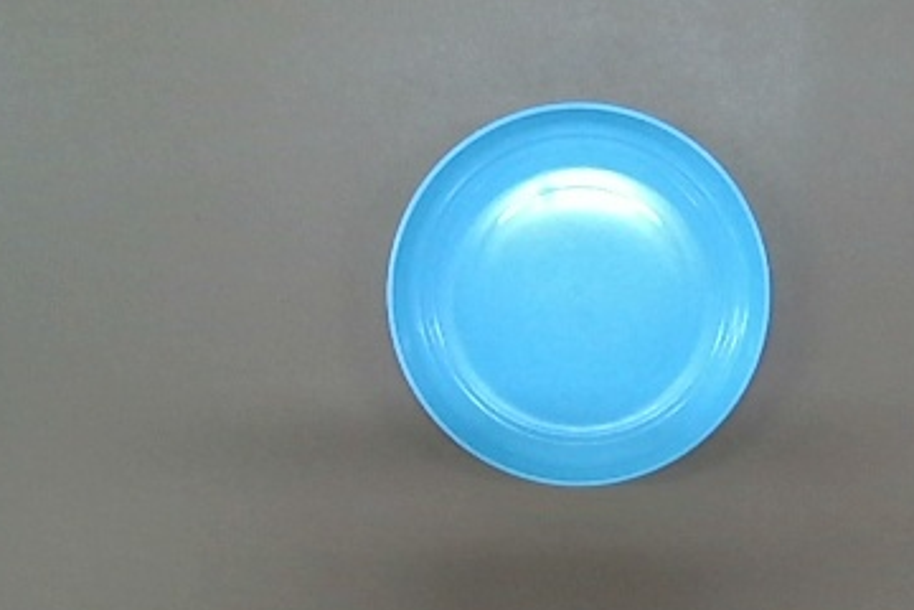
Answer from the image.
Query: How wide does the blue plate seen at (580,265) measure? Use a full sentence.
Result: The real width of the blue plate seen at (580,265) is roughly 0.194 m.
Query: what is distance of the blue plate seen at (580,265) to the camera
Use a full sentence.
Result: As far as I can tell, the blue plate seen at (580,265) is 0.518 m from the camera.
